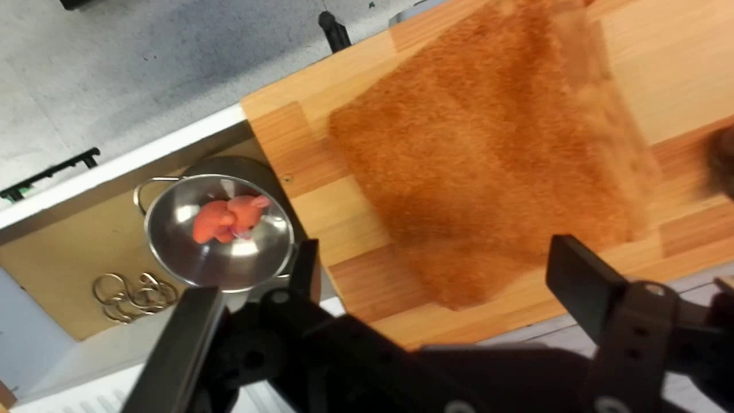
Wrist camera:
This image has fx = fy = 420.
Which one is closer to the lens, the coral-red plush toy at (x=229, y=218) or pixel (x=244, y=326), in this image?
pixel (x=244, y=326)
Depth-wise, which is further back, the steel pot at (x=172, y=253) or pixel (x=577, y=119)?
steel pot at (x=172, y=253)
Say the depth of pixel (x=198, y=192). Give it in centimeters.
36.1
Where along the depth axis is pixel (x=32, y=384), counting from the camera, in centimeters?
40.7
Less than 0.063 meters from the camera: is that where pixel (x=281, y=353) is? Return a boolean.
False
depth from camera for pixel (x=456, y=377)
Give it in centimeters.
8.0
